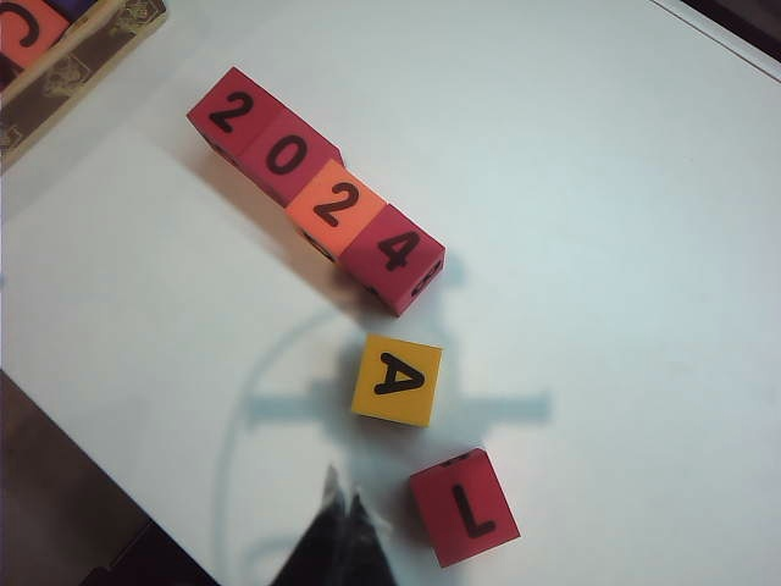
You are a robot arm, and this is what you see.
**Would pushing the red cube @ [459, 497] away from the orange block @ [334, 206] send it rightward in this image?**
yes

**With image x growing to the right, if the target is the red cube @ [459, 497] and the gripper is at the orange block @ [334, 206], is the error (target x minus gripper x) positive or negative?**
positive

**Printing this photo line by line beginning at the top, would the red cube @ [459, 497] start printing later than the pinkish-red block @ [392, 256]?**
yes

